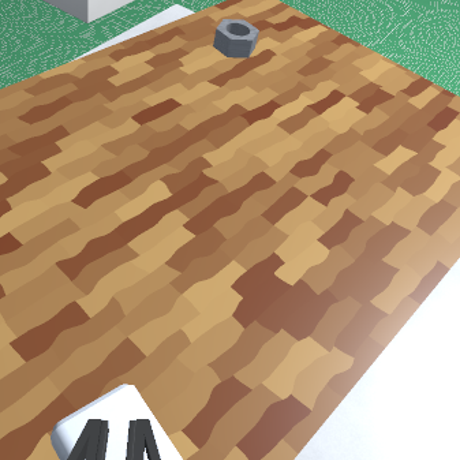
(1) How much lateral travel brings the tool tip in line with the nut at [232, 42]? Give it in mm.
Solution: right by 51 mm
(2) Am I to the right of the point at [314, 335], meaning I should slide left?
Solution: nope
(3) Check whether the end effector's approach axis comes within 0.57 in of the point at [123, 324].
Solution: nope
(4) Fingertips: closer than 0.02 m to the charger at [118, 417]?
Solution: nope
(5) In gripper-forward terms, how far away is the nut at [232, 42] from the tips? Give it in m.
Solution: about 0.270 m
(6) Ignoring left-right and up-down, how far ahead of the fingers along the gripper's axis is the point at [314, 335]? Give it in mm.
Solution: about 81 mm
